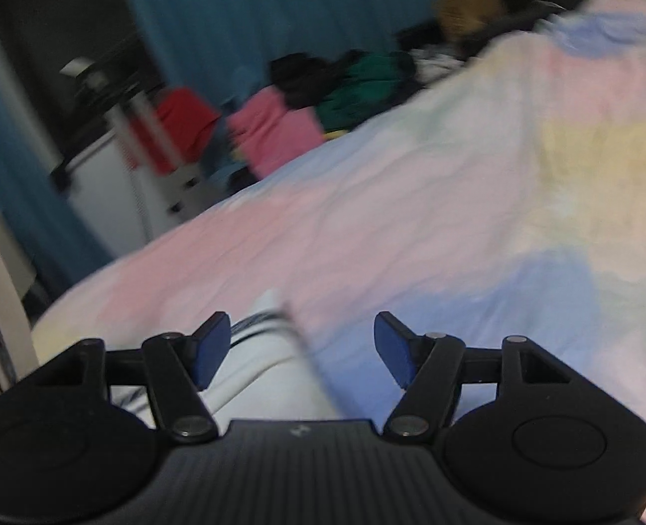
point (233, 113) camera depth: 1.45 m
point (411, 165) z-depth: 0.46 m
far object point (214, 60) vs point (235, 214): point (214, 60)
